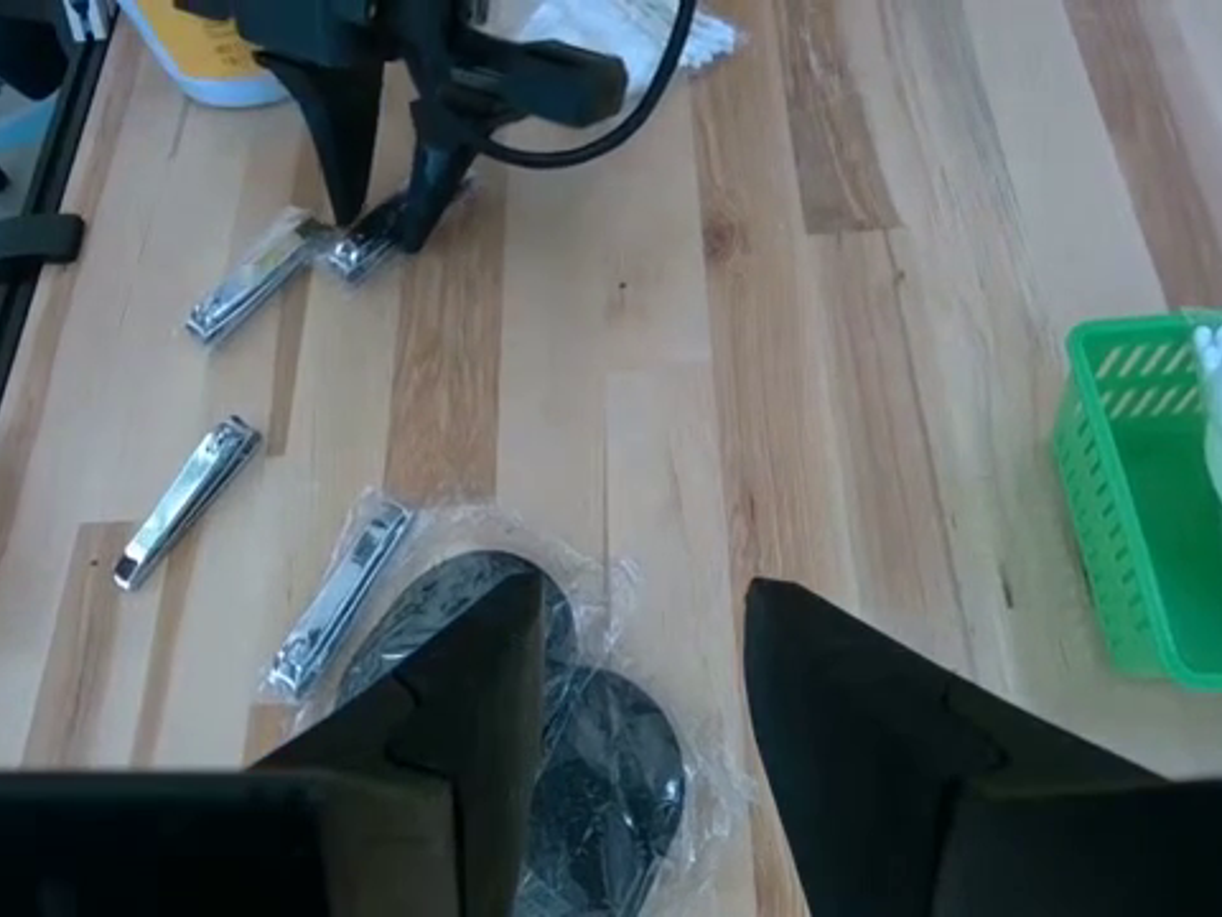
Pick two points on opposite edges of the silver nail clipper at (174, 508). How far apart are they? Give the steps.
True size ≈ 7.8 cm
Endpoints: (115, 579), (245, 425)
Apparent size = √((245 − 115)² + (579 − 425)²) = 202 px
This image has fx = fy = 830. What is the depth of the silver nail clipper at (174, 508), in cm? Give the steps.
Distance from the camera = focal length × true size ÷ apparent size = 830 × 7.8 ÷ 202 = 32.0 cm
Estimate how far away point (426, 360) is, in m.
0.353
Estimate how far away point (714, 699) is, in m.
0.283
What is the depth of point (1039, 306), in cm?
32.6
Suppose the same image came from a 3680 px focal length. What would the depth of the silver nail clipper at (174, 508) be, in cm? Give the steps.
Distance from the camera = focal length × true size ÷ apparent size = 3680 × 7.8 ÷ 202 = 142.1 cm
